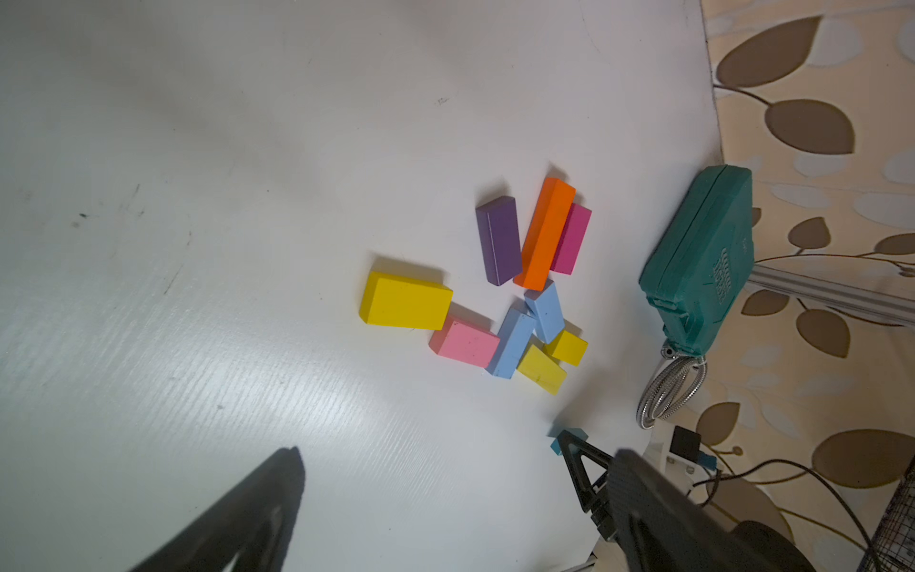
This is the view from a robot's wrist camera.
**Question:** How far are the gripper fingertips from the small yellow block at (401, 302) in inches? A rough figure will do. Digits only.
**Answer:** 5

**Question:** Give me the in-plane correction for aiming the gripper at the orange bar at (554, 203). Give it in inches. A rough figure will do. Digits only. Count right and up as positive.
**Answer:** 3, 1

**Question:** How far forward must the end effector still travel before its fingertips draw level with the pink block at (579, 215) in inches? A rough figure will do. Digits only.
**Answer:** 9

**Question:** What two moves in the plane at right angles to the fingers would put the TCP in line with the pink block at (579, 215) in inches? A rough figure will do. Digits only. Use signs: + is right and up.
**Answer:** 4, 0

